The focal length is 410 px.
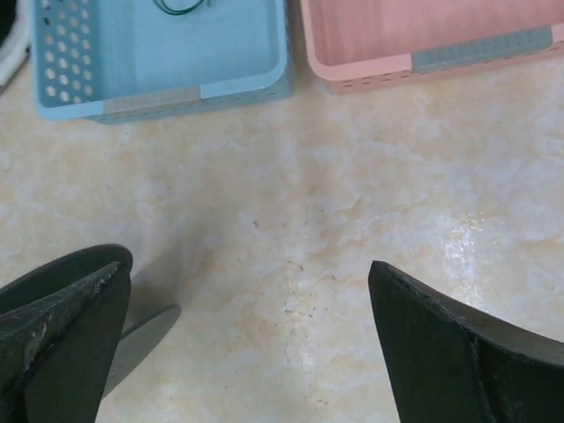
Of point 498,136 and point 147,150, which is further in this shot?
point 147,150

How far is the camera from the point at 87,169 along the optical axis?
40.5 centimetres

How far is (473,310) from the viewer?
0.100 meters

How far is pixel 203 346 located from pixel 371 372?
0.498 ft

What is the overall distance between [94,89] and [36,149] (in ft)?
0.325

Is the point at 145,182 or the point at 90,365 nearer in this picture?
the point at 90,365

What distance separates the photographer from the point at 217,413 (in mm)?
375

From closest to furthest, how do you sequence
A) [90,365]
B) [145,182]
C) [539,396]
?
1. [539,396]
2. [90,365]
3. [145,182]

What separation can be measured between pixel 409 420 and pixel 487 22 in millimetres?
328

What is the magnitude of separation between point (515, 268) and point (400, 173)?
11.5cm

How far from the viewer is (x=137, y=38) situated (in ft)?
1.282

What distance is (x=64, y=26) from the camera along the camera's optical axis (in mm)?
353

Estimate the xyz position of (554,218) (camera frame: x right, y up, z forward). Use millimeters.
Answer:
(210, -5, 325)

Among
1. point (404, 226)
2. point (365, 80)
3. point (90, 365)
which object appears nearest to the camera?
point (90, 365)

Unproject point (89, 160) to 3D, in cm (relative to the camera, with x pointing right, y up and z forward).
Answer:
(-19.6, 5.2, 40.4)

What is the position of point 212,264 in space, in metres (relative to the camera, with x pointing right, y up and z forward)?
(-0.065, -0.049, 0.378)

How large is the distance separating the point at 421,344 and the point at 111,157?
0.370m

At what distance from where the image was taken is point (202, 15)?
37.9 cm

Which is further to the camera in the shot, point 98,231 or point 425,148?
point 98,231

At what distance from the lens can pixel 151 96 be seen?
0.299m

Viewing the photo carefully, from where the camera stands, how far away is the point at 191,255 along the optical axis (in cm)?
38.2

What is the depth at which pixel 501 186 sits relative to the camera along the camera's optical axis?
333mm

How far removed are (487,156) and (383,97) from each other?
9.6 cm
